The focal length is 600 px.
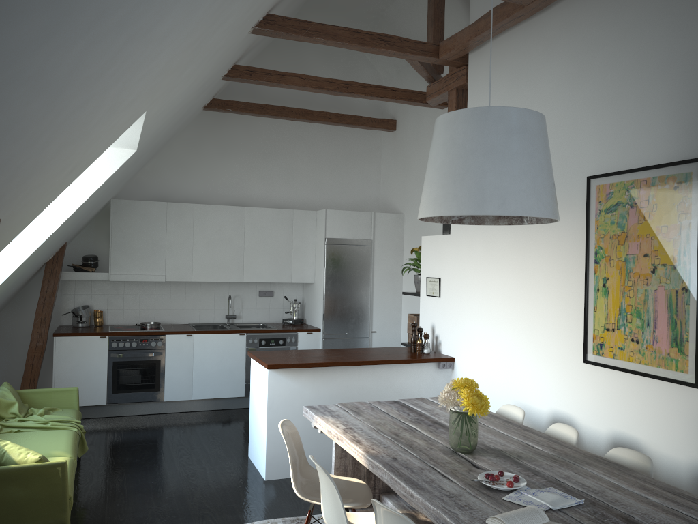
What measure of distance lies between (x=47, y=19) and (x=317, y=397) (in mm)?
3971

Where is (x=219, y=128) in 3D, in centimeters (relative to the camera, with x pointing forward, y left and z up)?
(758, 162, 167)

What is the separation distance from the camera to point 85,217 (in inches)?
234

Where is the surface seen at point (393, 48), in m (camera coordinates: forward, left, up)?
(5.03, -0.37, 1.77)

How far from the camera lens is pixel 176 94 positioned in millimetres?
4090

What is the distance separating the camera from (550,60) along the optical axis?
423 centimetres

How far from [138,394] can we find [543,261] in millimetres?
4550

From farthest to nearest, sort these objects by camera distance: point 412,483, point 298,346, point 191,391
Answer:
point 298,346, point 191,391, point 412,483

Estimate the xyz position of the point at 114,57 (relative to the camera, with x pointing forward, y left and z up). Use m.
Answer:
(1.98, 0.77, 0.67)

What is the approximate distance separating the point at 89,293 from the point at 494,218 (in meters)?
5.35

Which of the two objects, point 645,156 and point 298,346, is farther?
point 298,346

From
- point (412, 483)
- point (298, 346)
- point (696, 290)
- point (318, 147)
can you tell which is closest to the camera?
point (412, 483)

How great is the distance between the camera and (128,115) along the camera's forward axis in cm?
316

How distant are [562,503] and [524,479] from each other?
233 mm

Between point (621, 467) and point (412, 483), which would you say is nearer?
point (412, 483)

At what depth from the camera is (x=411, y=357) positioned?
5.22 m

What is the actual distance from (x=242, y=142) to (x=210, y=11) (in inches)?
198

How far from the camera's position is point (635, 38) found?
11.6 ft

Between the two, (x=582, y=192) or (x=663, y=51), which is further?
(x=582, y=192)

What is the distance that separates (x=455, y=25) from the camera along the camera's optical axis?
659cm

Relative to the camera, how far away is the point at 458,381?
9.98ft

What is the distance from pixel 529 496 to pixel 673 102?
2255 mm

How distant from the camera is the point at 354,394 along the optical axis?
5.01 meters
